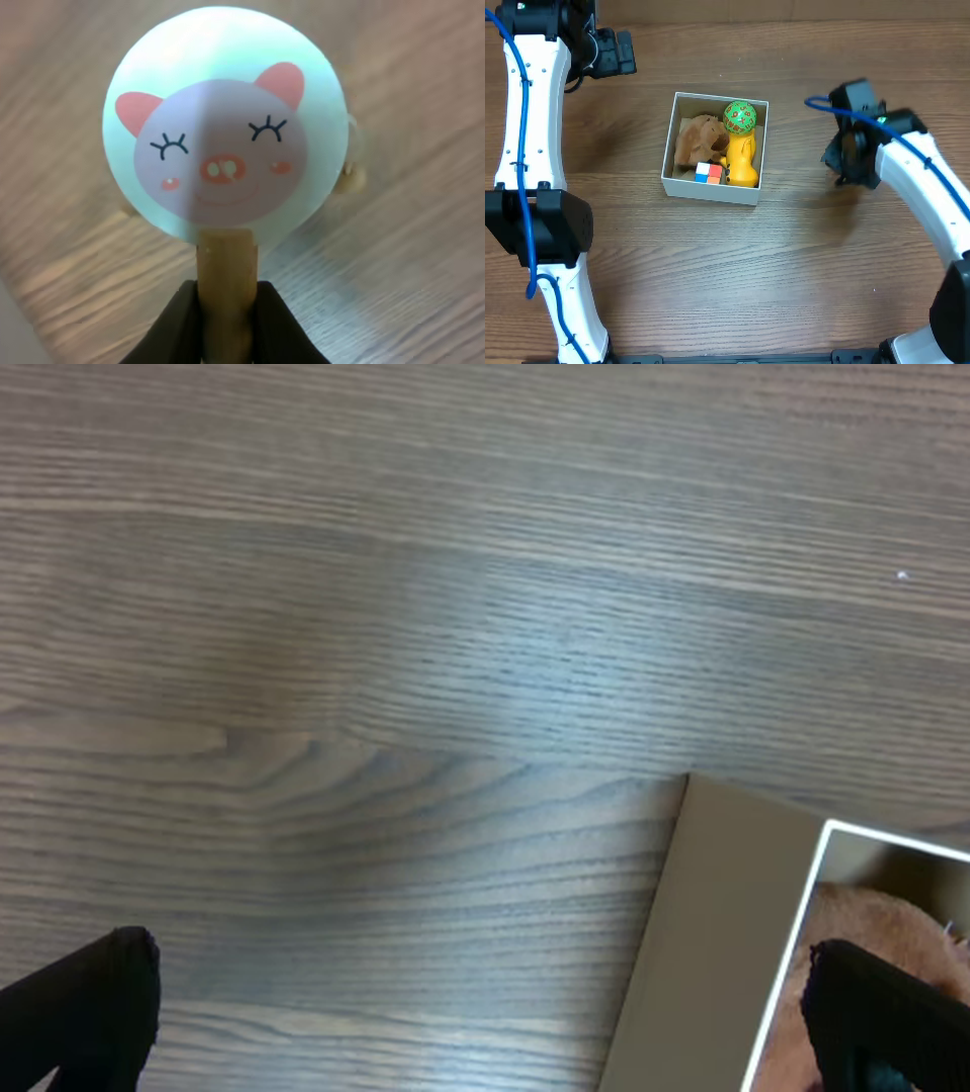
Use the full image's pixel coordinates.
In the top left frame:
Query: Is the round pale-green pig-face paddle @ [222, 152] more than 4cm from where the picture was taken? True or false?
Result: true
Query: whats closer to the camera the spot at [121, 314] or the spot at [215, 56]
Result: the spot at [215, 56]
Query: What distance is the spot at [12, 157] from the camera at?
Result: 19.8cm
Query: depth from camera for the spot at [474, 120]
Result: 19.8cm
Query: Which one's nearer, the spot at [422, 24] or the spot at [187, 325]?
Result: the spot at [187, 325]
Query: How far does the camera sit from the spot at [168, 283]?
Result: 21.2cm
